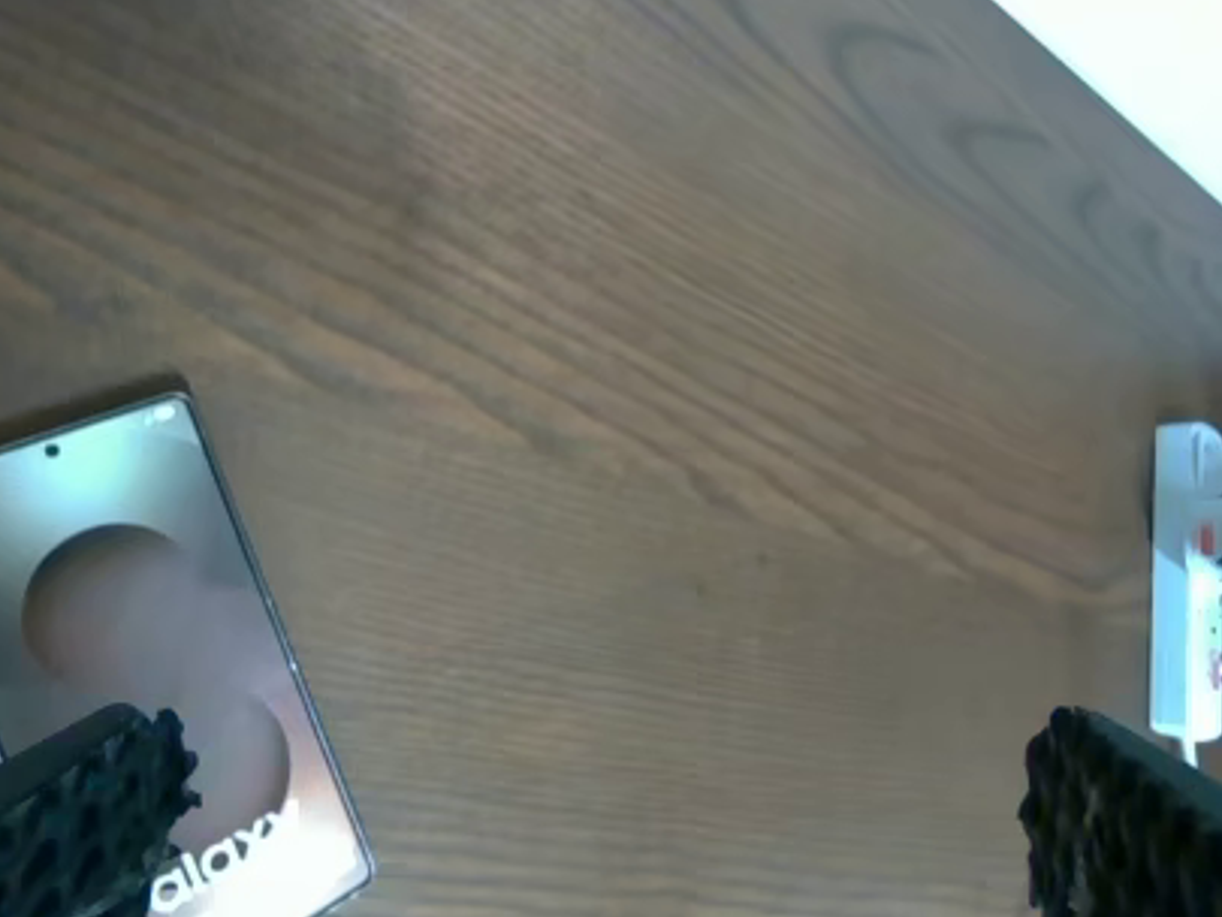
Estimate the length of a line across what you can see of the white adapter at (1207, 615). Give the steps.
Actual size ≈ 20.8 cm
Endpoints: (1205, 740), (1211, 427)
Apparent size = √((1211 - 1205)² + (740 - 427)²) = 313 px
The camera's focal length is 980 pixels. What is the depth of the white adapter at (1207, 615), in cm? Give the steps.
Distance from the camera = focal length × actual size / apparent size = 980 × 20.8 / 313 = 65.1 cm
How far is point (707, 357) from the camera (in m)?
0.427
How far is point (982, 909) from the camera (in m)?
0.509
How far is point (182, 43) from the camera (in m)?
0.305
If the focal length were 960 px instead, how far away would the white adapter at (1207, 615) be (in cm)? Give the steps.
Distance from the camera = focal length × actual size / apparent size = 960 × 20.8 / 313 = 63.8 cm
